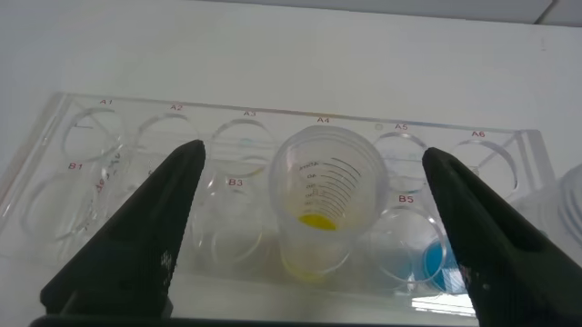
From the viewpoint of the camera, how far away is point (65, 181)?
0.20 metres

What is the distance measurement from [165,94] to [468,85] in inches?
9.84

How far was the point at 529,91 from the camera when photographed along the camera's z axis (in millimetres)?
242

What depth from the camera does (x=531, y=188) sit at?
0.668 feet

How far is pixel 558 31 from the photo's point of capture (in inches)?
10.82

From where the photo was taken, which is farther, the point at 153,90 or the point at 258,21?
the point at 258,21

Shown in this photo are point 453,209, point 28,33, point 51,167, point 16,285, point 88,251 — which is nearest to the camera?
point 88,251

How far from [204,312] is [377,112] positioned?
184mm

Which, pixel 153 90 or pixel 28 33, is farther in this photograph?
pixel 28 33

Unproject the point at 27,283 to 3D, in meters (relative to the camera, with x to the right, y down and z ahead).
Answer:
(-0.155, 0.070, 0.173)

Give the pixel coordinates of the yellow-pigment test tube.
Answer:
(323, 194)

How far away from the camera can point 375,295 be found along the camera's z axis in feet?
0.56

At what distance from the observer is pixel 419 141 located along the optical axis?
0.22 m

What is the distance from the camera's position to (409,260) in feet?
0.58

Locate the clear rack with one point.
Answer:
[81,154]

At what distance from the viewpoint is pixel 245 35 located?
0.877 feet

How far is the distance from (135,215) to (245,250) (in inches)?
4.32

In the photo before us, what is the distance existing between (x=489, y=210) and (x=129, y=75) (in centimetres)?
26.5

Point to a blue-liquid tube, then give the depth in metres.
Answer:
(427,259), 0.151 metres

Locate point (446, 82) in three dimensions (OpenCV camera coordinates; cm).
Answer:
(13.1, -7.1, 24.5)
